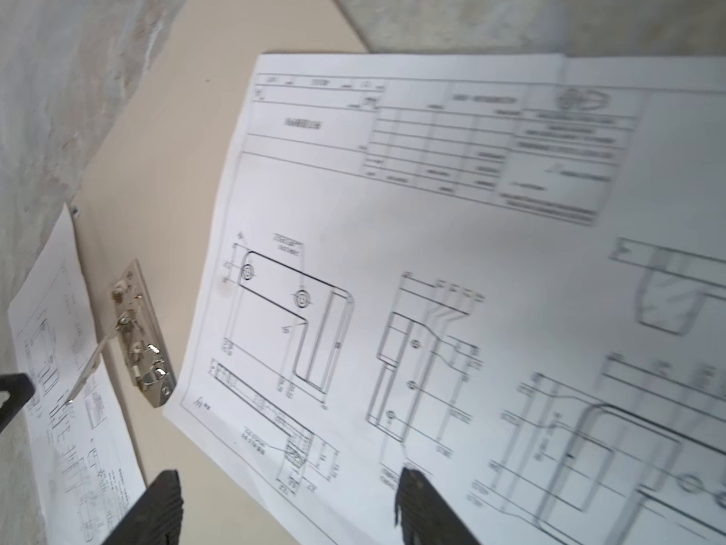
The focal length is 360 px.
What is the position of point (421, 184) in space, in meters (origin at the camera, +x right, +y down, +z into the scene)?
(0.022, -0.034, 0.160)

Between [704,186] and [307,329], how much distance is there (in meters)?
0.146

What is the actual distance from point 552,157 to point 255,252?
0.463 feet

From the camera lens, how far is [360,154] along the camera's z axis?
0.567 ft

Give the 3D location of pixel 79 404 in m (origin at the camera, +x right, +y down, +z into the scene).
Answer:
(-0.265, 0.116, 0.292)

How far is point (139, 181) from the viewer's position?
0.254 meters

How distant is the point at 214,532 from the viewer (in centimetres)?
20.9

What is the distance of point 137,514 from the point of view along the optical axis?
0.067m

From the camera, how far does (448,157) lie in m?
0.156

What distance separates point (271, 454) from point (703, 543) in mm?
162

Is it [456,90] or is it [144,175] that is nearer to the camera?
[456,90]

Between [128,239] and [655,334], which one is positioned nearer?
[655,334]

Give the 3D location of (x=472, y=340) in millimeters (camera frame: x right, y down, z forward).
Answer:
(40, 25, 151)

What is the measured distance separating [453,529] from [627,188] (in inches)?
4.40

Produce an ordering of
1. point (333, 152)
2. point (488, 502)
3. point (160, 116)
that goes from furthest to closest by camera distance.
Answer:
point (160, 116) → point (333, 152) → point (488, 502)

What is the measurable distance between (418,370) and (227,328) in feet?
0.379

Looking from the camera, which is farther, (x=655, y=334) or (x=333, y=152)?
(x=333, y=152)

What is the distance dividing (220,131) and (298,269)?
10.3cm

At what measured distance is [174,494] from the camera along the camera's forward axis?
0.077 metres

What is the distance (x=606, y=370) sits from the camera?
0.134 meters

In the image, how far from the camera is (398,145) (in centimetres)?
16.5

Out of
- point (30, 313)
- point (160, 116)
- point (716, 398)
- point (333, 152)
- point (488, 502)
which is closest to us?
point (716, 398)

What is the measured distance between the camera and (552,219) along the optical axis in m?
0.141
